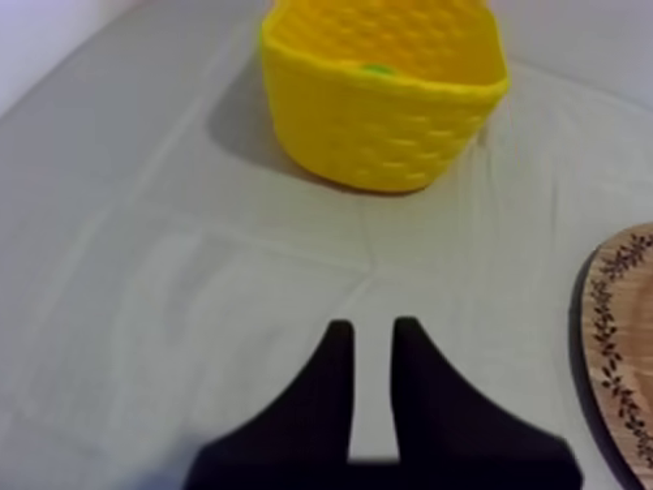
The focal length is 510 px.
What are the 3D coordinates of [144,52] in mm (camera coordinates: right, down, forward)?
(-227, -234, 557)

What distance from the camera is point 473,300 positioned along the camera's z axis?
0.362m

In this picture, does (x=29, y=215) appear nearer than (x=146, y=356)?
No

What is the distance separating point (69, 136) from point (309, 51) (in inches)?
10.08

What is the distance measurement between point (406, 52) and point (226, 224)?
0.921 ft

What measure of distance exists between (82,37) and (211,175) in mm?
323

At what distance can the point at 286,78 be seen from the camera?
0.345 m

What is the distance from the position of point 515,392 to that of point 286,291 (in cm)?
17.3

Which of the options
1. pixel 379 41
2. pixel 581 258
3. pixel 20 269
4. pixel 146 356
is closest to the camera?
pixel 146 356

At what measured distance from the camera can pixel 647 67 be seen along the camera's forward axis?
561 mm

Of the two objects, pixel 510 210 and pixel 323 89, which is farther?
pixel 510 210

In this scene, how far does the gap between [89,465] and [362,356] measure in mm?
188

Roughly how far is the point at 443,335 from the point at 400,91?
169 millimetres

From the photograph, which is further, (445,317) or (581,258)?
(581,258)

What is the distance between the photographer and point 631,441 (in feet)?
0.894

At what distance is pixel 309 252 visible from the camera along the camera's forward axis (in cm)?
38.0

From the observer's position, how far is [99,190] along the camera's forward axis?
0.399 metres

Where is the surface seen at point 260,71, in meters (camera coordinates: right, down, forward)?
(-0.076, -0.193, 0.533)

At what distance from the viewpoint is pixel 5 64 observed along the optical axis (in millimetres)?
438

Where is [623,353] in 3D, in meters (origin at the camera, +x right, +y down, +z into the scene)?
(0.223, 0.083, 0.326)

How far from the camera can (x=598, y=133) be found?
548mm

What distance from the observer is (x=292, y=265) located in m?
0.370

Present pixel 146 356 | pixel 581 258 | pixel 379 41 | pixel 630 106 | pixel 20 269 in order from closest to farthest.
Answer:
pixel 146 356 → pixel 20 269 → pixel 581 258 → pixel 379 41 → pixel 630 106
